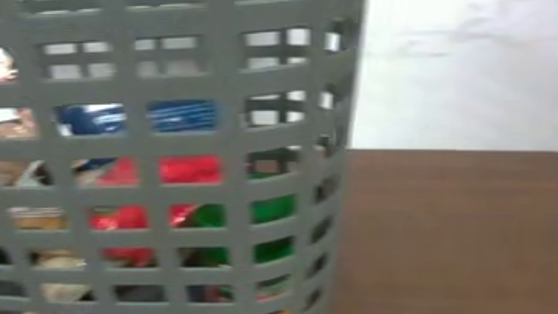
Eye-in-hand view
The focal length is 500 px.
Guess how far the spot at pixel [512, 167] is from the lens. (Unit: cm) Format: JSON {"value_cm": 56.5}
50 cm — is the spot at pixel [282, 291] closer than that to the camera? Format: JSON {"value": true}
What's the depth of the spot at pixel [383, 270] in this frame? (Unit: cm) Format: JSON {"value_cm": 40.2}
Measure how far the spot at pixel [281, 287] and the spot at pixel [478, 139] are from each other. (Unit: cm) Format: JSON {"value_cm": 44.3}
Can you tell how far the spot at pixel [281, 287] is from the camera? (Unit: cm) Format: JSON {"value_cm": 24.4}
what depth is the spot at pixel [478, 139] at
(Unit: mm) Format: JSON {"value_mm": 610}
